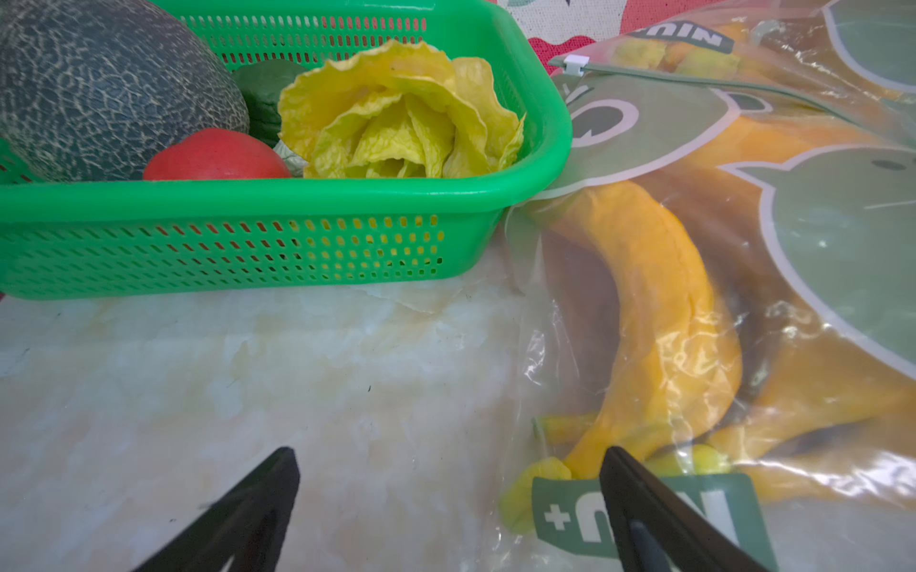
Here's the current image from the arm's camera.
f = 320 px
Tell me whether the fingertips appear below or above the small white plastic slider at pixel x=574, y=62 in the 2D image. below
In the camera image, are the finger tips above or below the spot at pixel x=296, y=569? above
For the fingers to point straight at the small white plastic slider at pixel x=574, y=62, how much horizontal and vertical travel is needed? 7.4 cm right, then 11.2 cm up
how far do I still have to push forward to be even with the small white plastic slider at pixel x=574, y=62 about 17.0 cm
